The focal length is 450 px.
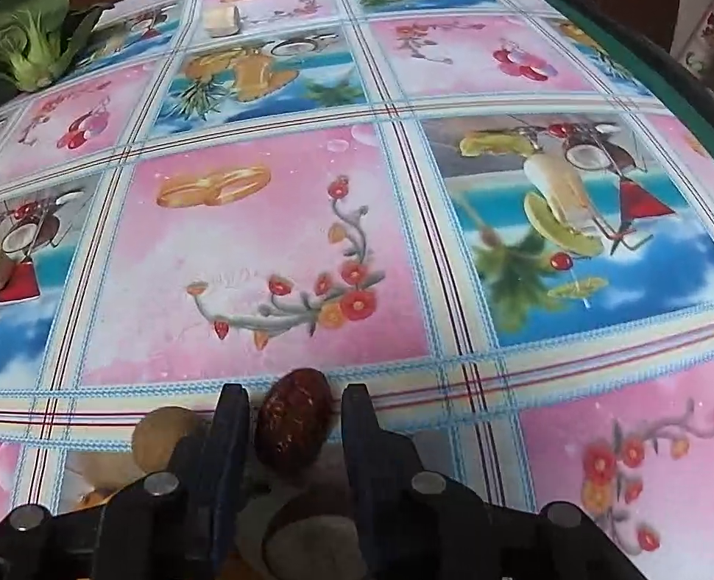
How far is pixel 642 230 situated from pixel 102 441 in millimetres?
220

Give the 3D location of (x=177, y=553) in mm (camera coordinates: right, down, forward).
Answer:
(-28, 44, 62)

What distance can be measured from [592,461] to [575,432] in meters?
0.011

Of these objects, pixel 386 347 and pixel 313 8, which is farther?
pixel 313 8

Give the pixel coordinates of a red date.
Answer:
(293,419)

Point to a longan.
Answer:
(164, 438)

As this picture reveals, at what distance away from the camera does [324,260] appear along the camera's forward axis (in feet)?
0.540

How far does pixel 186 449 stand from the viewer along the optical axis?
8.7cm

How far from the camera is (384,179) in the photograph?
0.618ft

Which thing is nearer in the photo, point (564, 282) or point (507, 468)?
point (507, 468)

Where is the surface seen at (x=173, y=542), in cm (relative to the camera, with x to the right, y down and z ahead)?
(-3.0, 4.3, 6.4)

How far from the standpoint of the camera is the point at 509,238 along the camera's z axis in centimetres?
16.5

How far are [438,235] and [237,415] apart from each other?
0.102 m

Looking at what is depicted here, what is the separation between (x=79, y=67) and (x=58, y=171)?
0.192 metres

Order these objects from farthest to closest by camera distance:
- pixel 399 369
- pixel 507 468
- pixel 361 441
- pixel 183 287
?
pixel 183 287 > pixel 399 369 > pixel 507 468 > pixel 361 441

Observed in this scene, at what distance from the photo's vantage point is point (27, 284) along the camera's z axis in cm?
16.7

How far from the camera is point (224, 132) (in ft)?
0.718

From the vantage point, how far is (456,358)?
13.8cm

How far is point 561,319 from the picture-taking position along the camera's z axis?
143 millimetres
